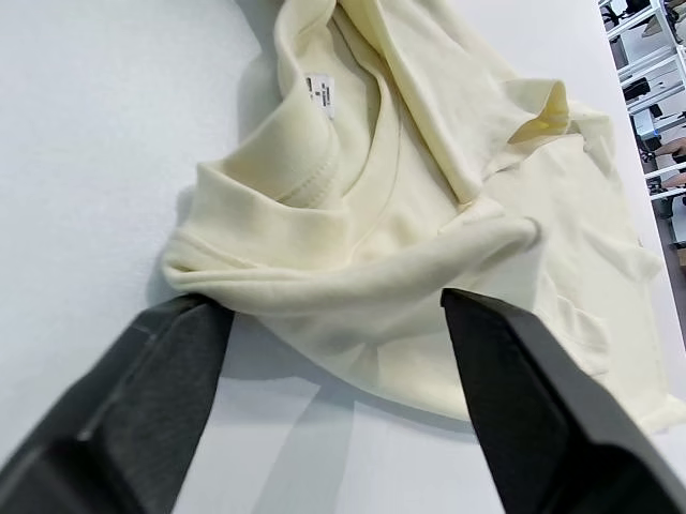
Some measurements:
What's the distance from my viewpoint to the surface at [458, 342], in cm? 8.7 cm
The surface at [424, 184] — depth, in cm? 14.9 cm
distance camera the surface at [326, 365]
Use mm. 105 mm
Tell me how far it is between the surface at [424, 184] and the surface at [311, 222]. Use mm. 73 mm
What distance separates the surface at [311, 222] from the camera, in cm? 9.9 cm
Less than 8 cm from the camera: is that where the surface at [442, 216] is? No
